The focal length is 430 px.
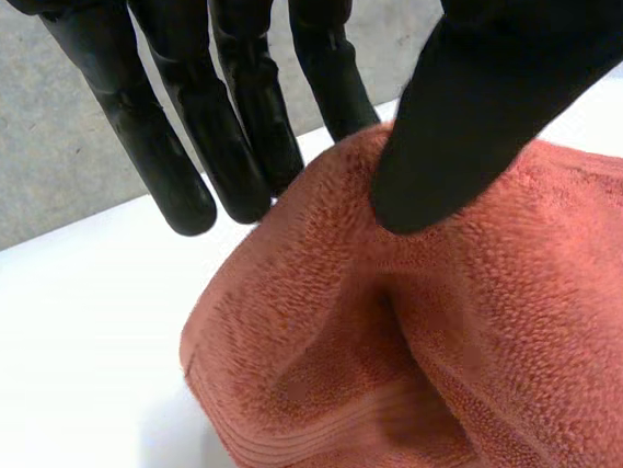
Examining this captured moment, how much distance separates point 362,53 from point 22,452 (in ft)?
2.521

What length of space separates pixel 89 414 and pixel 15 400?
76 millimetres

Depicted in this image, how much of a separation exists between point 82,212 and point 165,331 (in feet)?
1.326

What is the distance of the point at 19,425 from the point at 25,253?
1.202 ft

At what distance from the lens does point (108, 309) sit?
1.326ft

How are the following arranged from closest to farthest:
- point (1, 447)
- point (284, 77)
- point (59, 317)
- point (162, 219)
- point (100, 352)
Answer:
point (1, 447) < point (100, 352) < point (59, 317) < point (162, 219) < point (284, 77)

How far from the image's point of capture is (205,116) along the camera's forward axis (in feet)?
0.428

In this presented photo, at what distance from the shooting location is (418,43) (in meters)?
0.853

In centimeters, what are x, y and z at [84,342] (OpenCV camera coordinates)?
(-19.5, 9.3, 36.6)

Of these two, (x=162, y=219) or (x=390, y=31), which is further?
(x=390, y=31)

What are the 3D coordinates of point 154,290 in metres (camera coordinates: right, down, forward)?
(-0.153, 0.055, 0.417)

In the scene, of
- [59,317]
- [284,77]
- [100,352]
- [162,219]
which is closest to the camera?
[100,352]

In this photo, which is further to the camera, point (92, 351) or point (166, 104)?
point (166, 104)

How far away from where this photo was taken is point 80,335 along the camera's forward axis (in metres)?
0.376

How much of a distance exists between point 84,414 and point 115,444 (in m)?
0.044

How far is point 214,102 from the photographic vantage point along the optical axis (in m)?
0.131

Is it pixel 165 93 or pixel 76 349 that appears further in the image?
pixel 165 93

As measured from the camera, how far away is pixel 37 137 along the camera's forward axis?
604 millimetres

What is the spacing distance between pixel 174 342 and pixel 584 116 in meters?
0.591

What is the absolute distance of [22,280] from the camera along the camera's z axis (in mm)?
511

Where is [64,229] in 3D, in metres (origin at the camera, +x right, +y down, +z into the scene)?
(-0.375, -0.007, 0.643)

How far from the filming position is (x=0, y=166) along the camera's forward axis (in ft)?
1.948

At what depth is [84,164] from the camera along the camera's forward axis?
25.33 inches
